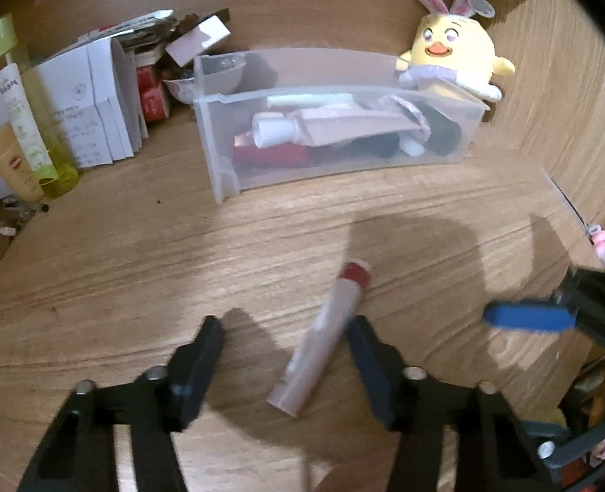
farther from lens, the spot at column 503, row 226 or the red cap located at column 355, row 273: the spot at column 503, row 226
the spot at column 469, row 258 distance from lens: 16.1 cm
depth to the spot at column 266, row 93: 12.9 cm
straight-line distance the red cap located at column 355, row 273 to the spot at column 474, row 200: 15.8 cm
